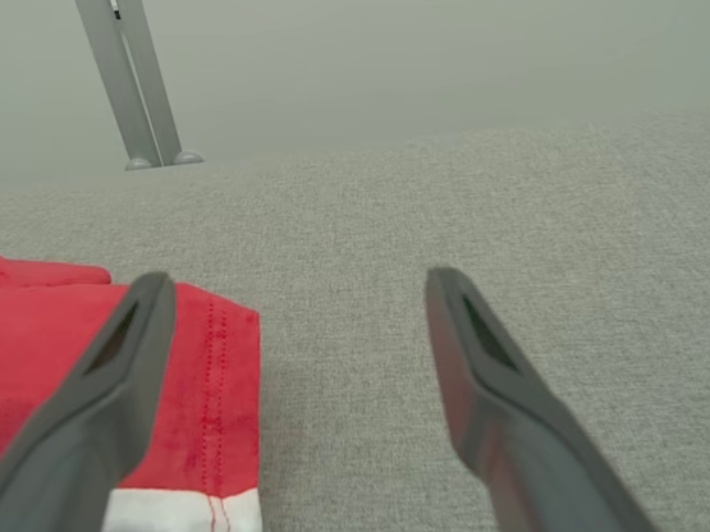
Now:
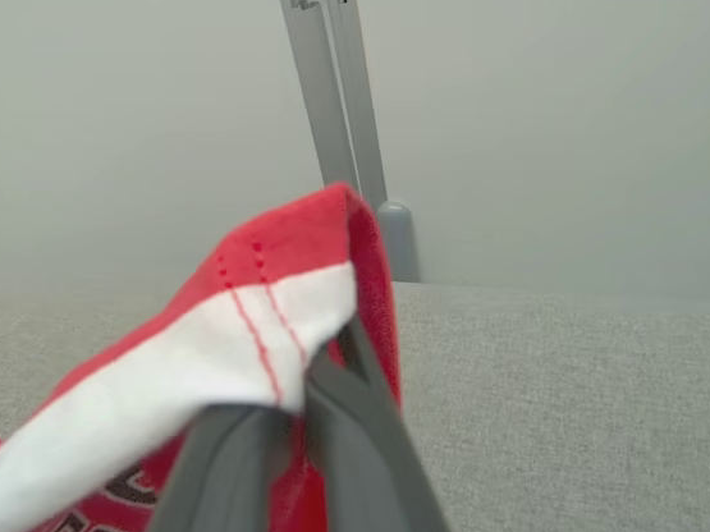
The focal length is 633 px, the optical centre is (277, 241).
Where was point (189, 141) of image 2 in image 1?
out of view
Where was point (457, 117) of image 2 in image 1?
[228, 66]
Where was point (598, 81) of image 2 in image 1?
[329, 26]
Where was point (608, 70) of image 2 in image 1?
[335, 17]
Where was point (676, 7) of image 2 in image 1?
out of view
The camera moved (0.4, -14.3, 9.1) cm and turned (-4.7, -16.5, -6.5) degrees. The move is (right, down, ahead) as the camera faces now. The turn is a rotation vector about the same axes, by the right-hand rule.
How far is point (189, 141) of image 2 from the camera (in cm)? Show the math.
Same point in image 1: out of view, so can't triangulate
Depth ≈ 78.2 cm
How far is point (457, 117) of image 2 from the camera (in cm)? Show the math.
Same point in image 1: (228, 66)
Lens distortion: small
With the camera's turn undone = (228, 66) rotated by (4.7, 16.5, 6.5) degrees = (438, 9)
Parallax in y = 9 − 117 = -108 px
Pixels from centre = 9 − 241 = -232 px
Depth = (focal length × move down − pixels from centre × move ahead) ÷ parallax = (633 × (-14.3) − (-232) × 9.1) ÷ (-108) = (-9051.9 − (-2111.2)) ÷ (-108) = -6940.7 ÷ (-108) = 64.3 cm
